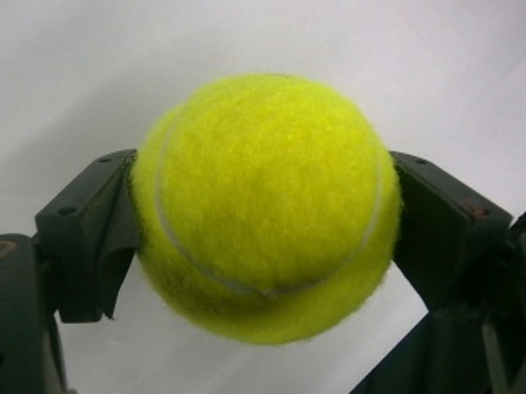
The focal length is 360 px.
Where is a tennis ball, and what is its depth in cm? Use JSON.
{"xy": [267, 201], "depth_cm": 6.1}
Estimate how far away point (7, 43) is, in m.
0.127
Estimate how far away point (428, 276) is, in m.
0.071
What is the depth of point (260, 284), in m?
0.062
